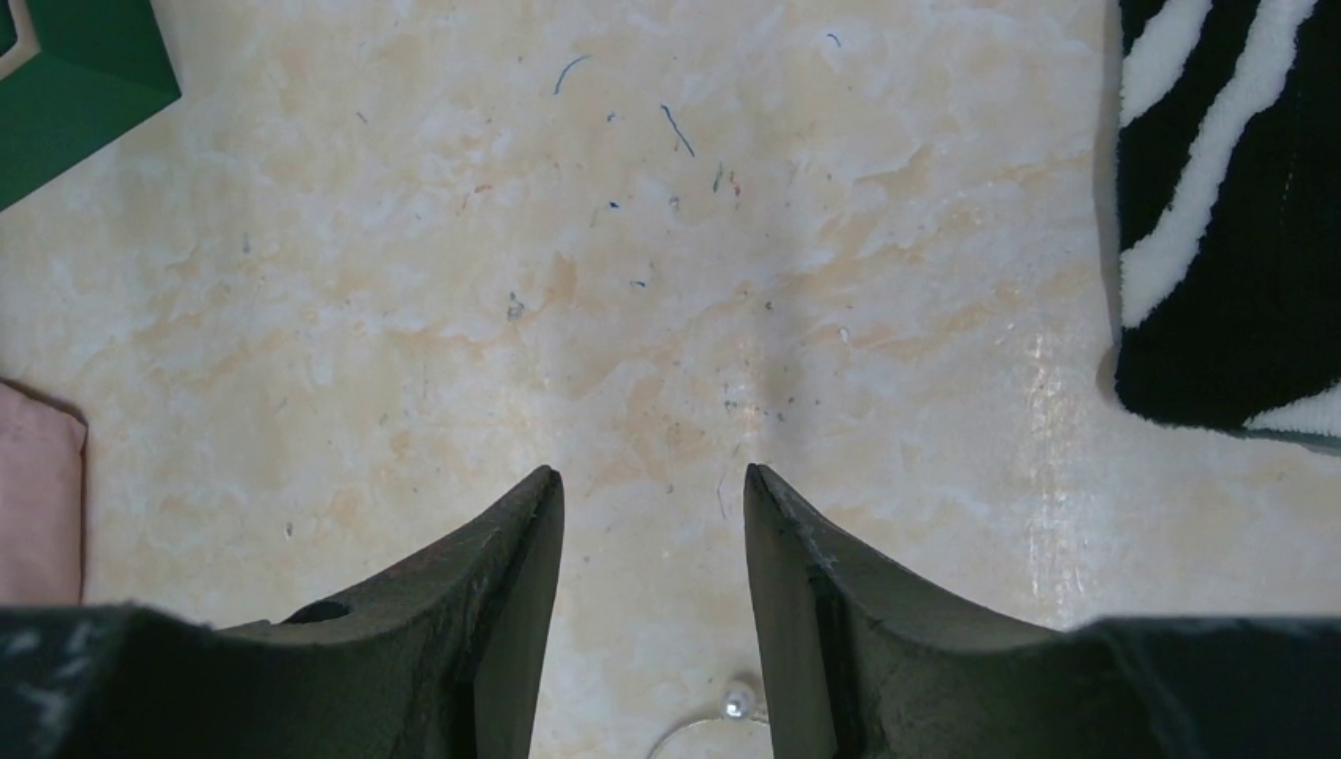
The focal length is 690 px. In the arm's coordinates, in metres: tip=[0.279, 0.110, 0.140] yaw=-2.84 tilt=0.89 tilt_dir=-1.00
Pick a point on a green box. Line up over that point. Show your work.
Green box: at (86, 67)
Spot straight below the gripper: (757, 431)
Offset right in the picture ≈ -0.293 m
Offset up in the picture ≈ 0.158 m
Picture right, in the arm's axes = (cos(yaw), sin(yaw)) = (cos(-2.84), sin(-2.84)) = (-0.955, -0.297)
Picture up, in the arm's axes = (-sin(yaw), cos(yaw)) = (0.297, -0.955)
Move = offset right × picture right + offset up × picture up = -0.293 × (-0.955, -0.297) + 0.158 × (0.297, -0.955) = (0.327, -0.064) m
Target = tip + move = (0.279, 0.110) + (0.327, -0.064) = (0.606, 0.046) m
Length of the move = √(0.327² + (-0.064)²) = 0.333 m
Lined up already (within 0.02 m)? 0.333 ≥ 0.02, so no
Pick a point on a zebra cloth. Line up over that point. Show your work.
Zebra cloth: at (1231, 62)
Spot straight below the gripper: (757, 431)
Offset right in the picture ≈ 0.143 m
Offset up in the picture ≈ 0.114 m
Picture right, in the arm's axes = (cos(yaw), sin(yaw)) = (cos(-2.84), sin(-2.84)) = (-0.955, -0.297)
Picture up, in the arm's axes = (-sin(yaw), cos(yaw)) = (0.297, -0.955)
Move = offset right × picture right + offset up × picture up = 0.143 × (-0.955, -0.297) + 0.114 × (0.297, -0.955) = (-0.103, -0.151) m
Target = tip + move = (0.279, 0.110) + (-0.103, -0.151) = (0.176, -0.041) m
Length of the move = √((-0.103)² + (-0.151)²) = 0.183 m
Lined up already (within 0.02 m)? 0.183 ≥ 0.02, so no
